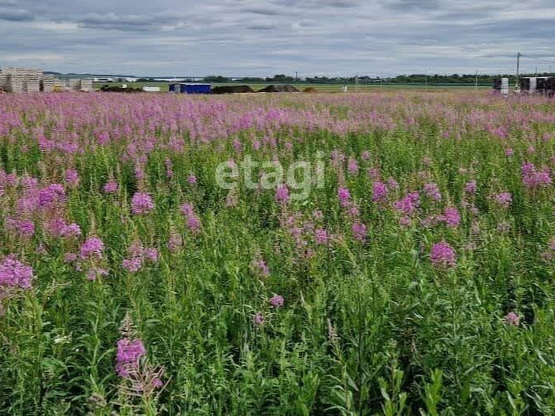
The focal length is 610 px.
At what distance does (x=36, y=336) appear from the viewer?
3539mm

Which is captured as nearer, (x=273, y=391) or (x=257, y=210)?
(x=273, y=391)

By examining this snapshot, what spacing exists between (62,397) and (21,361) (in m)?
0.34

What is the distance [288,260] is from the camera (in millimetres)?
4900

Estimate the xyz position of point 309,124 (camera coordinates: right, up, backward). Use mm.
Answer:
(670, 1772, -12829)

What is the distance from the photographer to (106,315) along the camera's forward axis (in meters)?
3.99

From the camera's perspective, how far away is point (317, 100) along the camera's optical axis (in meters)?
26.2

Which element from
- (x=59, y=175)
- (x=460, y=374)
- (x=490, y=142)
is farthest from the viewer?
(x=490, y=142)

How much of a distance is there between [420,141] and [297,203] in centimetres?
629

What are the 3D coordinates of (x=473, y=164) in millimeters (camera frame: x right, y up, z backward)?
(2907, 639, -9026)

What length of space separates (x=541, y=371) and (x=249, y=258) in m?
2.55

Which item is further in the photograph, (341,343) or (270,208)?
(270,208)

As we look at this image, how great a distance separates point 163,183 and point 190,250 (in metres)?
2.94

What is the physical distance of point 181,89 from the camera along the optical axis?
203 feet

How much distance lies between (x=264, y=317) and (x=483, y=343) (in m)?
1.35

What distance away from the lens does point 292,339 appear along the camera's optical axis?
425 centimetres

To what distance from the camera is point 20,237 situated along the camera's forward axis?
15.1 ft

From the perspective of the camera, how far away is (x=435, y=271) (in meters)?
4.35

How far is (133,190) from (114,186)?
226cm

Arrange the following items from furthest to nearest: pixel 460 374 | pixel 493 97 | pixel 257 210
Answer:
pixel 493 97
pixel 257 210
pixel 460 374

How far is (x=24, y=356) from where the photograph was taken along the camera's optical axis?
341 cm

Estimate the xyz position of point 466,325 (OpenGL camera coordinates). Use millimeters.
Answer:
(1125, -699, -3630)
